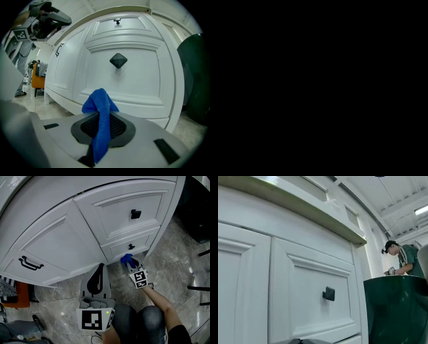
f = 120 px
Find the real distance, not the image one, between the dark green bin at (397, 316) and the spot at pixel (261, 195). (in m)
I get 0.965 m.
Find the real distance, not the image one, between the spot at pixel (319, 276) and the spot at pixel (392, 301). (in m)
I get 0.728 m.
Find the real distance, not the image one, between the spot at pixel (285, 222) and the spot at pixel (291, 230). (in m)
I get 0.022 m.
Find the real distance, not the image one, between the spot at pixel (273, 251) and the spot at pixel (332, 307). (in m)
I get 0.193 m.
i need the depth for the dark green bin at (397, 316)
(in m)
It's roughly 0.715 m from the lens.
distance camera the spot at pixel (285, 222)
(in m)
Close to 0.260 m.
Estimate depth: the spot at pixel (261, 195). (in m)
It's roughly 0.230 m from the lens.
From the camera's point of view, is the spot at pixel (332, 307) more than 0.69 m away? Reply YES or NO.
NO
